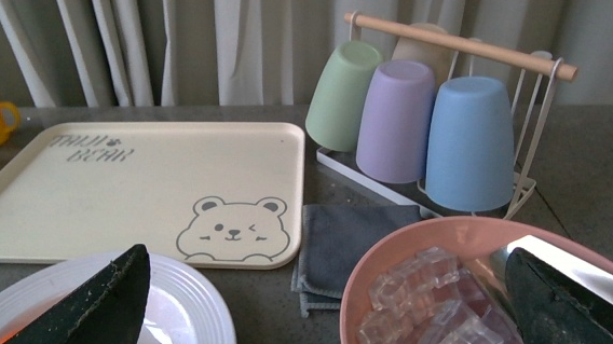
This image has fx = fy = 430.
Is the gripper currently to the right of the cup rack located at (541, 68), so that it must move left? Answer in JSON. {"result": false}
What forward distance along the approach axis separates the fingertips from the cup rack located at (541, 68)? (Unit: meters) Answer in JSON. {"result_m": 0.284}
